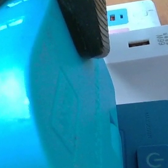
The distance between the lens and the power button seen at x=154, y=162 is 78 millimetres.
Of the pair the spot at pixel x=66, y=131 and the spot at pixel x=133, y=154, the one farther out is the spot at pixel x=133, y=154.
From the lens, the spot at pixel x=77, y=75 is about 51 millimetres away.
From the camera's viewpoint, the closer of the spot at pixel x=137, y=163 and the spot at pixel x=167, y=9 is the spot at pixel x=137, y=163.
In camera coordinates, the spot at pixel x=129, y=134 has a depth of 93 millimetres.
